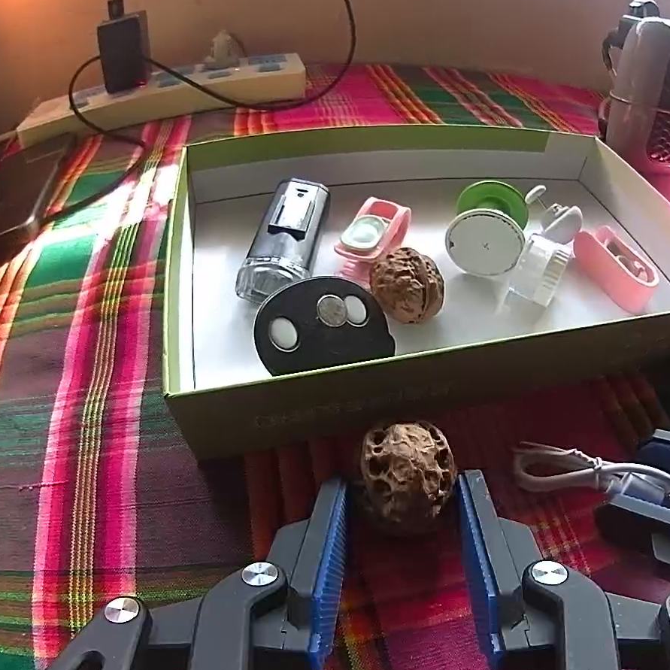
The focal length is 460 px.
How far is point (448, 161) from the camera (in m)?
0.236
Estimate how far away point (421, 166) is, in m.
0.234
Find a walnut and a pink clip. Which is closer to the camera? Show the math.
Walnut: at (407, 465), depth: about 10.9 cm
Pink clip: at (611, 264), depth: about 19.7 cm
Comparison: 10.9 < 19.7
Closer to the camera: walnut
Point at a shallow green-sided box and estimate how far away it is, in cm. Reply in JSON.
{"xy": [490, 346], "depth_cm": 12.7}
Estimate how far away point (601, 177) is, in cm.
25.2
